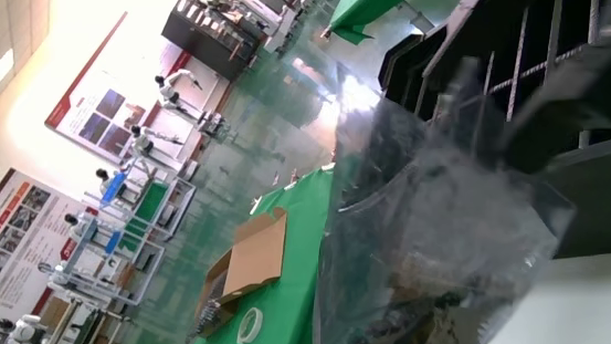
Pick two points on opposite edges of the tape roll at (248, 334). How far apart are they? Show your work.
Actual span ~ 8.9 cm
Edges: (244, 343), (256, 307)
Span in the image = sqrt((256 - 244)**2 + (343 - 307)**2) = 38 px
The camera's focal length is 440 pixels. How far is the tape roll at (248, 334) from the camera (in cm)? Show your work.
Distance from the camera = focal length * actual span / span in the image = 440 * 8.9 / 38 = 103.1 cm
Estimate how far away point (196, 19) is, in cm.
720.8
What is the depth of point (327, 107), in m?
3.90
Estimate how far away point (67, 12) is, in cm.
719.7
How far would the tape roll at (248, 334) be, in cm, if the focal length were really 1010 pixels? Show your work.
Distance from the camera = focal length * actual span / span in the image = 1010 * 8.9 / 38 = 236.6 cm
